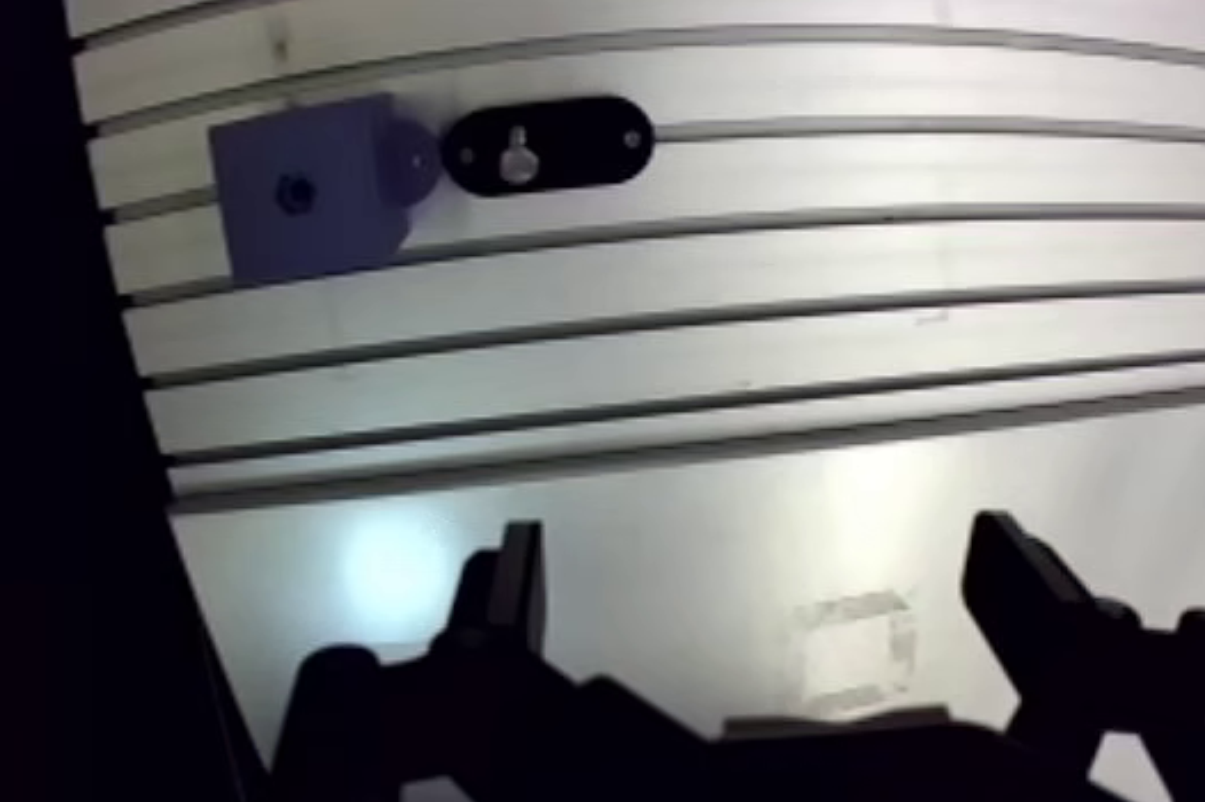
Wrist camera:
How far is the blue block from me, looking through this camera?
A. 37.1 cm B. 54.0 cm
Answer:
A. 37.1 cm
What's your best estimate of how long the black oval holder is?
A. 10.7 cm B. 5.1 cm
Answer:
A. 10.7 cm
